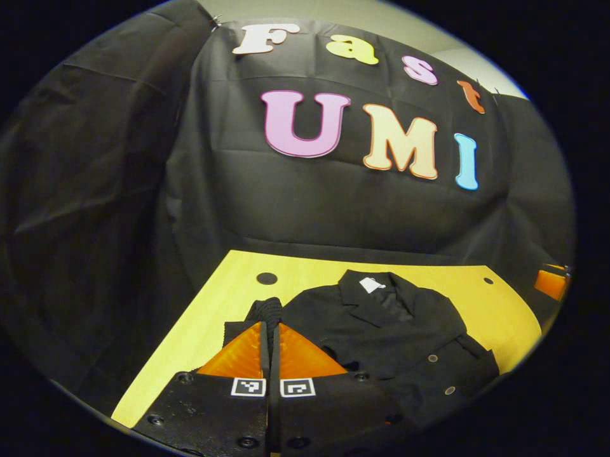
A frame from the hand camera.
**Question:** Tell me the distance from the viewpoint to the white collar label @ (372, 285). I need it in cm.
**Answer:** The white collar label @ (372, 285) sits 44 centimeters from the camera.

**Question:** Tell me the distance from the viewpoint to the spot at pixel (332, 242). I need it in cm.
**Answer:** The spot at pixel (332, 242) sits 77 centimeters from the camera.

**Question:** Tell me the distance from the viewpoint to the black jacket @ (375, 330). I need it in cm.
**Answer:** The black jacket @ (375, 330) sits 30 centimeters from the camera.

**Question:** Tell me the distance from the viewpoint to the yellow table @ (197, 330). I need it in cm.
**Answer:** The yellow table @ (197, 330) sits 26 centimeters from the camera.

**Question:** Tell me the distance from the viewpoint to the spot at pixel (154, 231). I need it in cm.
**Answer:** The spot at pixel (154, 231) sits 59 centimeters from the camera.

